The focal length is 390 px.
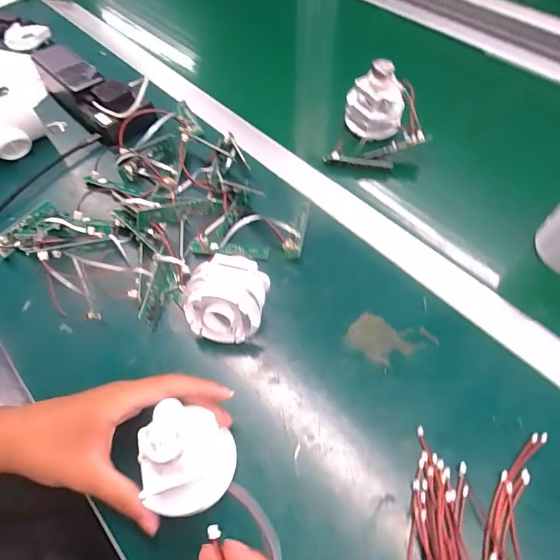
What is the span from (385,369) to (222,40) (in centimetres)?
130.9

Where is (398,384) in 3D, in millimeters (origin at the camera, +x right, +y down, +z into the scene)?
(104, 92, 342)

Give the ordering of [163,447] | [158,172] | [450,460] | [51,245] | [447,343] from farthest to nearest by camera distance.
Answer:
[158,172]
[51,245]
[447,343]
[450,460]
[163,447]

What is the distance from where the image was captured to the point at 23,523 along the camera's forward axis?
334 millimetres

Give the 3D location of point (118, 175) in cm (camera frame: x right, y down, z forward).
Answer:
(-20.0, -12.9, 48.3)

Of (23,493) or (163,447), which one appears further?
(23,493)

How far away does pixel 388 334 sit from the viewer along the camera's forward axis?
369 mm

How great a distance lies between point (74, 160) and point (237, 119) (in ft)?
0.734

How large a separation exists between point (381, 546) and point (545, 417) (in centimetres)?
16.9

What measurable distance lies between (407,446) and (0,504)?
1.189ft

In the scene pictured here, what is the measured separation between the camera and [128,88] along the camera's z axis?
0.522m

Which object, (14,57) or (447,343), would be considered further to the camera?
(14,57)

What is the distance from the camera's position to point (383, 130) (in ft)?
1.611

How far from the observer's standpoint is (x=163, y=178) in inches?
18.62

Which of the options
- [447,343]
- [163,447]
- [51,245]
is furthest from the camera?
[51,245]

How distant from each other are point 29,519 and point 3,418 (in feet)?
0.400

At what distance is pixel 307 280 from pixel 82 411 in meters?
0.234

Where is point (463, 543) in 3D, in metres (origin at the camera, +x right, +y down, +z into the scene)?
(0.131, 0.188, 0.278)

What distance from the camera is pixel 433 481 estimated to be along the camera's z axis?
11.80 inches

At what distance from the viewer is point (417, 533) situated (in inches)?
11.10

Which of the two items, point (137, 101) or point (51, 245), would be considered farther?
point (137, 101)

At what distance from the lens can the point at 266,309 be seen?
397 millimetres

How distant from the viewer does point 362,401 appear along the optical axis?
34.2 cm
